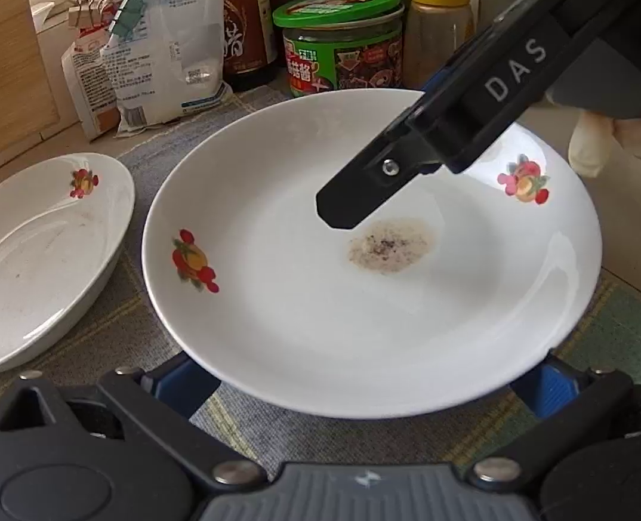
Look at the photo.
estimated depth of the spot at pixel <222, 402> = 18 centimetres.
estimated depth of the spot at pixel <632, 185> = 24 centimetres.
estimated depth of the spot at pixel <336, 437> = 16 centimetres.
